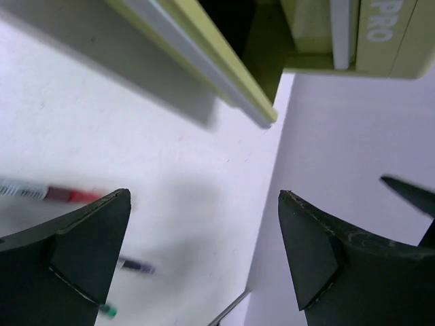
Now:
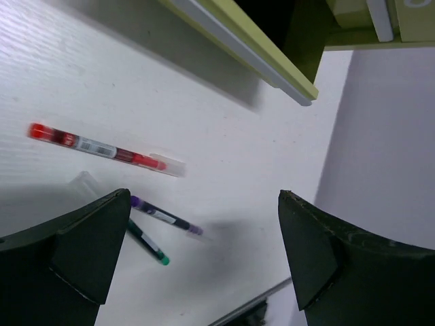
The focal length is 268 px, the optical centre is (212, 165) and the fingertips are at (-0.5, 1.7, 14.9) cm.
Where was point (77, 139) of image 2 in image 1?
out of view
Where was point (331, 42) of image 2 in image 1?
[289, 64]
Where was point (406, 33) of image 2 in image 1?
[363, 64]
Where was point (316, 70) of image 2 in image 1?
[275, 92]
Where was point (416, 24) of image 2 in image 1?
[372, 56]
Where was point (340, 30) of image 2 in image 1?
[298, 54]
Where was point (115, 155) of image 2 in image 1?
[45, 196]
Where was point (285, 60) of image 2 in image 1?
[252, 82]
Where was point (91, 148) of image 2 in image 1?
[10, 191]
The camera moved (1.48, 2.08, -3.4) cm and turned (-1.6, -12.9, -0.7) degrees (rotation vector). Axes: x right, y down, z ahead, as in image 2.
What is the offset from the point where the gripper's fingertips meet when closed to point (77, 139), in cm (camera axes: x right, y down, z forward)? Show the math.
In image 1: out of view, so can't triangulate
Estimated depth ≈ 18.6 cm
Right of the camera = (x - centre x) × depth / focal length = (77 - 212) × 18.6 / 268 = -9.4 cm
Down from the camera = (y - centre y) × depth / focal length = (139 - 165) × 18.6 / 268 = -1.8 cm
From the fingertips = (right, down, depth) - fingertips = (-9.4, -1.8, 18.6) - (-0.5, 1.7, 14.9) = (-8.9, -3.5, 3.7) cm
Would closing now pinch that exact spot? no
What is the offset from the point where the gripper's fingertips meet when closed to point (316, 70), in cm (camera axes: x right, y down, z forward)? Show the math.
In image 1: (275, 92)
Lens distortion: small
Without the rotation = (275, 92) rotated by (1.6, 12.9, 0.7) degrees = (345, 79)
Shift in x = 345 - 316 = 29 px
Pixels from centre = 345 - 212 = 133 px
Depth = (focal length × move right - pixels from centre × move ahead) / shift = (268 × 1.48 - 133 × (-3.4)) / 29 = (396.64 - (-452.2)) / 29 = 848.84 / 29 = 29.3 cm
Right of the camera ≈ 11.5 cm
Down from the camera ≈ -10.5 cm
From the fingertips = (right, down, depth) - fingertips = (11.5, -10.5, 29.3) - (-0.5, 1.7, 14.9) = (12.0, -12.2, 14.4) cm
Would closing now pinch that exact spot? no
